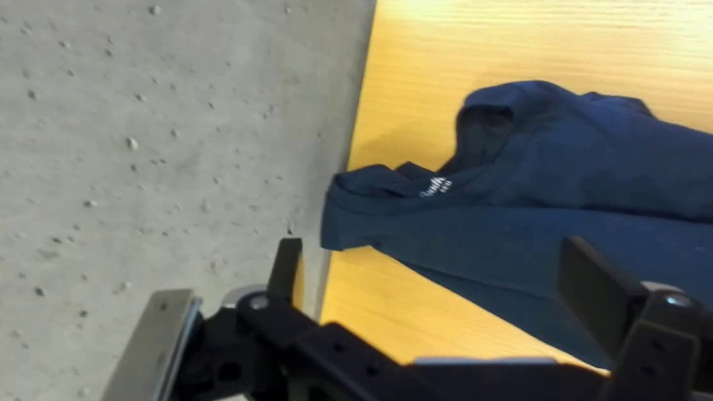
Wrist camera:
<question>Would the point at 170,60 be farther from the viewpoint than the point at 233,86? Return a boolean.</question>
<answer>false</answer>
<question>Based on this photo, what's the distance between the point at 151,148 and the point at 359,73?</question>
<answer>Estimated: 19.8 cm.</answer>
<question>If you stretched a string from the point at 170,60 straight to the point at 189,119, how long would it be?</question>
<answer>Somewhere around 3.1 cm.</answer>
<question>How far does the point at 359,73 lie from the point of view of this shot?</question>
<answer>37.7 cm.</answer>
